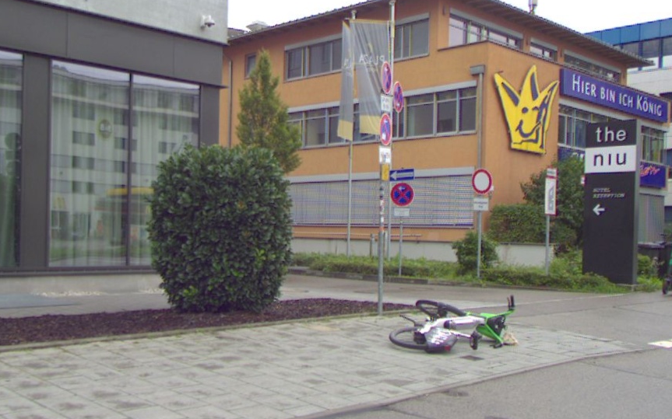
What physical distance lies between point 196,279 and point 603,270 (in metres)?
10.9

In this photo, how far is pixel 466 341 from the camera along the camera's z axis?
887 cm

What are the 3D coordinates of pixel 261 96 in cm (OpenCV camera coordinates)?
(-238, -343, 2425)

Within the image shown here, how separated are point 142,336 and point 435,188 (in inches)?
930

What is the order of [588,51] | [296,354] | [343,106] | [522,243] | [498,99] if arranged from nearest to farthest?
[296,354] → [343,106] → [522,243] → [498,99] → [588,51]

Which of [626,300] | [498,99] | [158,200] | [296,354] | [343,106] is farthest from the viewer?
[498,99]

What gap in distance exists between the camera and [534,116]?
102ft

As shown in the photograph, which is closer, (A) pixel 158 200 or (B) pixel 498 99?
(A) pixel 158 200

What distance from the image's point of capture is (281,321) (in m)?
9.37

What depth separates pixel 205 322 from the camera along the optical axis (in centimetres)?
880

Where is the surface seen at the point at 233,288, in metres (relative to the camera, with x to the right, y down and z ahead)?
(-1.35, 0.98, 9.94)

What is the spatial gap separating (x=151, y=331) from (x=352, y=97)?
14.4 metres

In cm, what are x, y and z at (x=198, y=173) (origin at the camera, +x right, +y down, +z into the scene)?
(-179, -45, 991)

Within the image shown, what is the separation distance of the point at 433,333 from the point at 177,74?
8.72 metres

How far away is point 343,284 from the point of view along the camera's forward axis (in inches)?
687

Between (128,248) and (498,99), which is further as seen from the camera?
(498,99)

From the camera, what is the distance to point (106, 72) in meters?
14.2

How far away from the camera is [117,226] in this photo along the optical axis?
14.3 m

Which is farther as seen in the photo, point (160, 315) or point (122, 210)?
point (122, 210)

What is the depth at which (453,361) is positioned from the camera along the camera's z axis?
7776mm

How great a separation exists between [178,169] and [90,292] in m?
3.86

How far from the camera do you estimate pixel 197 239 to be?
992 cm

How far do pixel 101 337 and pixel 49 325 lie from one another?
58.2 inches
